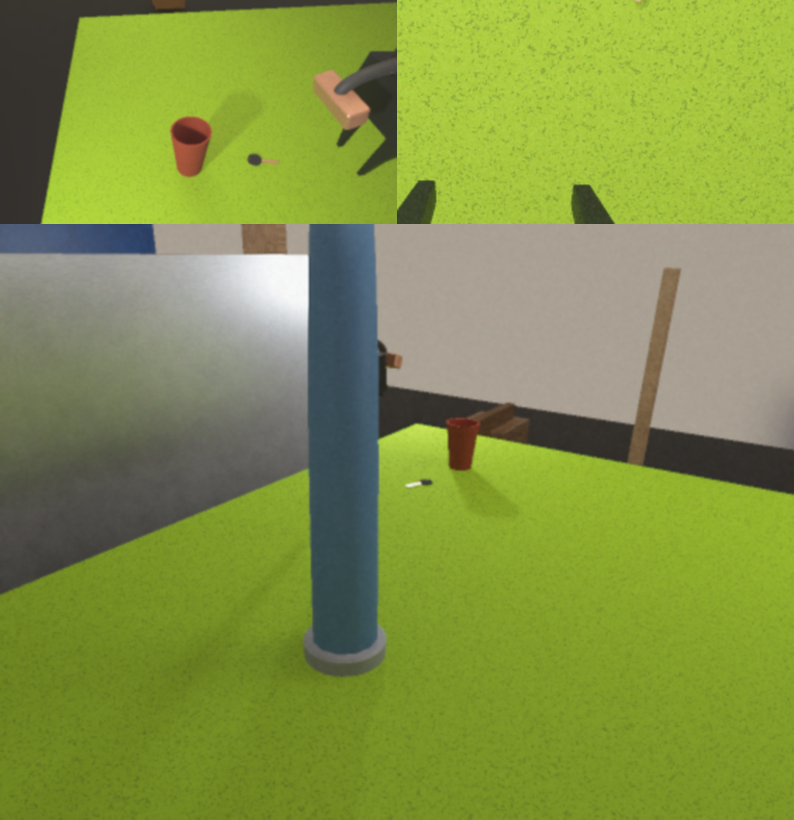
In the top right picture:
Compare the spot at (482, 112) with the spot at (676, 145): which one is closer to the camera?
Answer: Closer: the spot at (482, 112)
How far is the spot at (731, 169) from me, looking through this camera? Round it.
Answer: It's about 0.27 meters away.
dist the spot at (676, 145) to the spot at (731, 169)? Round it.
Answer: They're about 0.04 meters apart.
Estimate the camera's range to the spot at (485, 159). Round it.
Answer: Approximately 0.22 meters.
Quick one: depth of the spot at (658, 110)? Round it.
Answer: 0.24 meters from the camera.
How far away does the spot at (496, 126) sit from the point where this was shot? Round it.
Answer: Approximately 0.22 meters.
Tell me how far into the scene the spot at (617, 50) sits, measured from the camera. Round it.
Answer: The depth is 0.22 meters.
